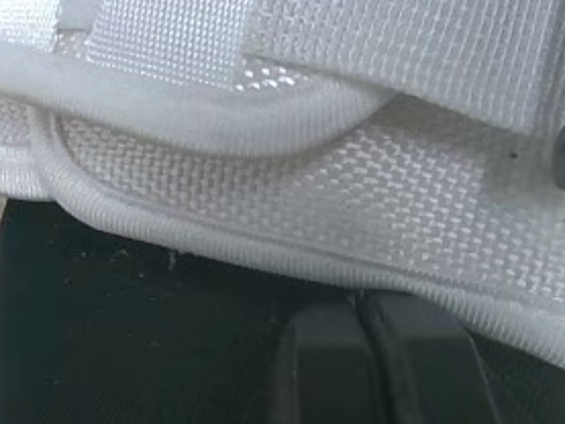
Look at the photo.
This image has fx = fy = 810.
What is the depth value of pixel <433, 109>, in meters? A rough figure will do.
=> 0.09 meters.
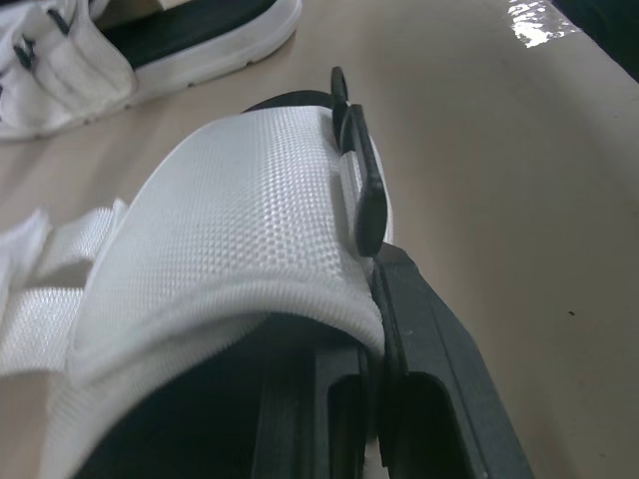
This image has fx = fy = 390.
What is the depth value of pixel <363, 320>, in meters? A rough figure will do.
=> 0.06 meters.
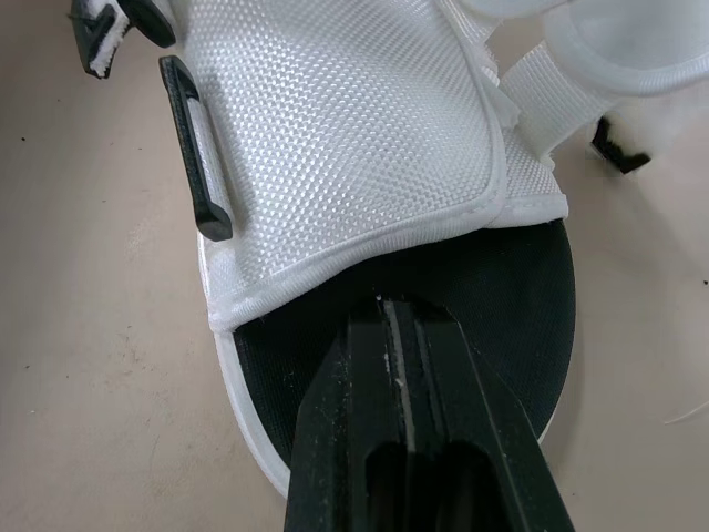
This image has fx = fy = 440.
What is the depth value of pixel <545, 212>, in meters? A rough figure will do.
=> 0.12 meters.
